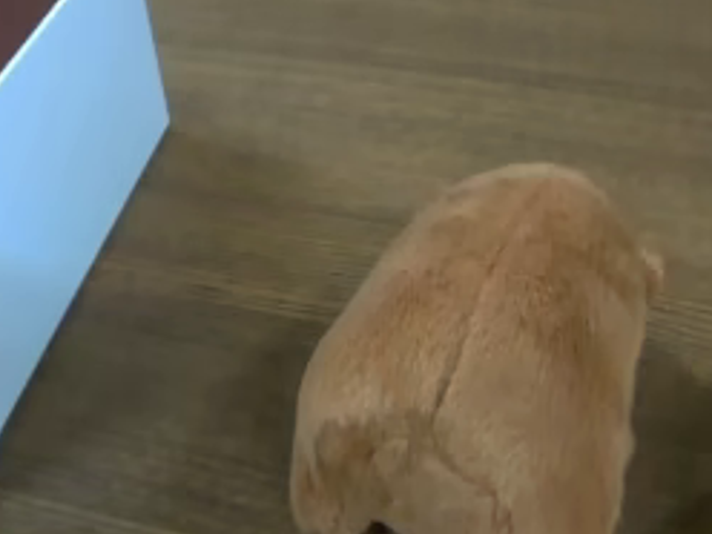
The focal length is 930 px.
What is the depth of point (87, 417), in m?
0.28
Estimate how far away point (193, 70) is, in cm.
42.4
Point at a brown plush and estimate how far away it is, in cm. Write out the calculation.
Location: (463, 434)
Edge pixels: (333, 327), (627, 425)
Size in the image = sqrt((627 - 333)^2 + (425 - 327)^2) = 310 px
True size: about 7.0 cm
Distance from the camera = focal length * true size / size in the image = 930 * 7.0 / 310 = 21.0 cm
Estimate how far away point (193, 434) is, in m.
0.28
